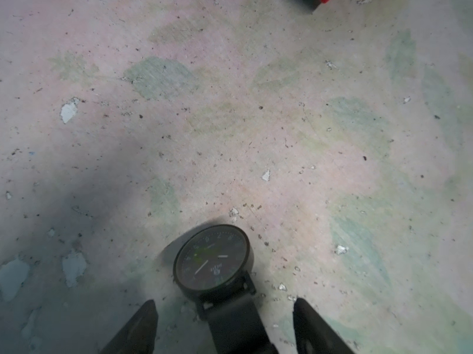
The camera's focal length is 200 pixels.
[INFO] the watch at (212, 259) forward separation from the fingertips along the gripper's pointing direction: 6 mm.
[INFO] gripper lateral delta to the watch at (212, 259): Left 6 mm.
